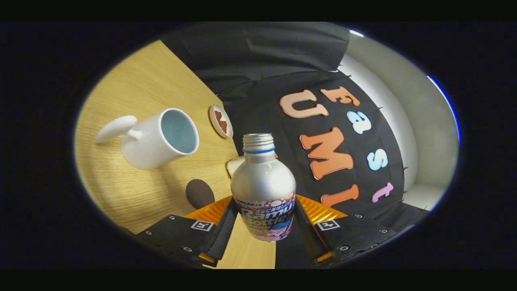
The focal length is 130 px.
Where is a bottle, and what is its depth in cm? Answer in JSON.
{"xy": [263, 186], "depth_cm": 10.2}
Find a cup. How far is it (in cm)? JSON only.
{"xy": [159, 137], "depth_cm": 9.2}
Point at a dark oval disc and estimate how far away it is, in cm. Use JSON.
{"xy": [199, 193], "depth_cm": 25.2}
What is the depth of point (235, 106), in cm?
82.8
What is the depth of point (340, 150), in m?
0.681
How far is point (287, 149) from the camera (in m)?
0.738
